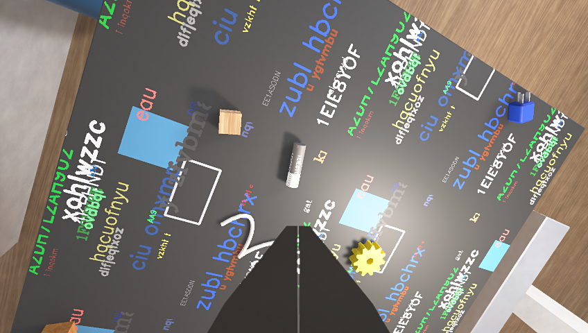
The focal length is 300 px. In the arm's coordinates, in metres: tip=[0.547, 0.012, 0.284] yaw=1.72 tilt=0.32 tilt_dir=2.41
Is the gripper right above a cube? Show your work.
Cube: at (229, 122)
Going straight down, the gripper lands at: (240, 114)
Offset right in the picture ~ -0.016 m
Offset up in the picture ~ -0.006 m
Picture right, in the arm's axes = (cos(yaw), sin(yaw)) = (cos(1.72), sin(1.72)) = (-0.149, 0.989)
Picture up, in the arm's axes = (-sin(yaw), cos(yaw)) = (-0.989, -0.149)
Move = offset right * picture right + offset up * picture up = -0.016 * (-0.149, 0.989) + (-0.006) * (-0.989, -0.149) = (0.008, -0.015) m
Goal = tip + move = (0.547, 0.012) + (0.008, -0.015) = (0.555, -0.003) m
Length of the move = sqrt(0.008**2 + (-0.015)**2) = 0.017 m
Lined up (within 0.02 m)? 0.017 < 0.02, so yes
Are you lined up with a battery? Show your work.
Battery: at (295, 164)
Going straight down, the gripper lands at: (240, 114)
Offset right in the picture ~ 0.073 m
Offset up in the picture ~ -0.073 m
Picture right, in the arm's axes = (cos(yaw), sin(yaw)) = (cos(1.72), sin(1.72)) = (-0.149, 0.989)
Picture up, in the arm's axes = (-sin(yaw), cos(yaw)) = (-0.989, -0.149)
Move = offset right * picture right + offset up * picture up = 0.073 * (-0.149, 0.989) + (-0.073) * (-0.989, -0.149) = (0.061, 0.083) m
Goal = tip + move = (0.547, 0.012) + (0.061, 0.083) = (0.608, 0.095) m
Length of the move = sqrt(0.061**2 + 0.083**2) = 0.103 m
Lined up (within 0.02 m)? 0.103 >= 0.02, so no
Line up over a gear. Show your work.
Gear: at (367, 257)
Going straight down, the gripper lands at: (240, 114)
Offset right in the picture ~ 0.199 m
Offset up in the picture ~ -0.251 m
Picture right, in the arm's axes = (cos(yaw), sin(yaw)) = (cos(1.72), sin(1.72)) = (-0.149, 0.989)
Picture up, in the arm's axes = (-sin(yaw), cos(yaw)) = (-0.989, -0.149)
Move = offset right * picture right + offset up * picture up = 0.199 * (-0.149, 0.989) + (-0.251) * (-0.989, -0.149) = (0.219, 0.234) m
Goal = tip + move = (0.547, 0.012) + (0.219, 0.234) = (0.766, 0.246) m
Length of the move = sqrt(0.219**2 + 0.234**2) = 0.320 m
Lined up before moving (within 0.02 m)? 0.320 >= 0.02, so no
